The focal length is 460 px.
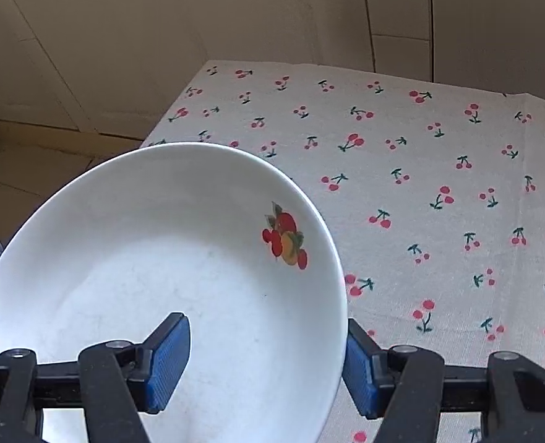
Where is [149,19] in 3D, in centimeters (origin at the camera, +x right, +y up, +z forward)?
(-21.4, 35.3, 73.1)

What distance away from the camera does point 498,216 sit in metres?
0.252

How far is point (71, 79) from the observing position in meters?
0.987

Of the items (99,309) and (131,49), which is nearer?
(99,309)

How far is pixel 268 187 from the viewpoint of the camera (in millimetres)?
168

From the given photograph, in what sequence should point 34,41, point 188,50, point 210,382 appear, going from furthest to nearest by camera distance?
1. point 34,41
2. point 188,50
3. point 210,382

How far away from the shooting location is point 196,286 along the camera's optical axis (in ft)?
0.593

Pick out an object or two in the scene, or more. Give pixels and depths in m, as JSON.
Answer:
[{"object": "worktop", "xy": [464, 179], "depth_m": 0.273}]

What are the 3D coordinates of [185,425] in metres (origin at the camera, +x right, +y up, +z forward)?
(-0.030, -0.071, 0.146)

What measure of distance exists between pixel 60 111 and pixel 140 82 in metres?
0.385

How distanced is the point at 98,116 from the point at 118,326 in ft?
3.327

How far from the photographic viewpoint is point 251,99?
0.361 meters

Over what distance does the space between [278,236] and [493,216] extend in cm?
15.6

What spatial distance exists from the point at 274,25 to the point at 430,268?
0.519m

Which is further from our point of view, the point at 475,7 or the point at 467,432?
the point at 475,7

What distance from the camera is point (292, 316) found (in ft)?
0.505

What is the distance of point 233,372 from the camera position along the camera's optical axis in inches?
6.14

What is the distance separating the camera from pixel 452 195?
26.9cm
